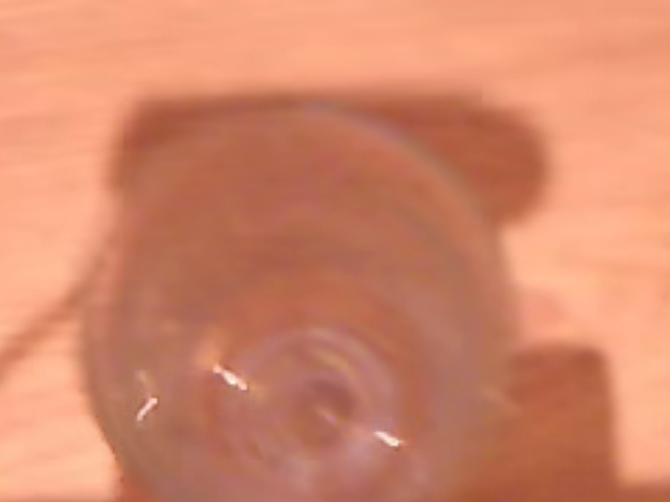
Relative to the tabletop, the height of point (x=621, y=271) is 0.0 cm.
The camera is 28.2 cm above the tabletop.
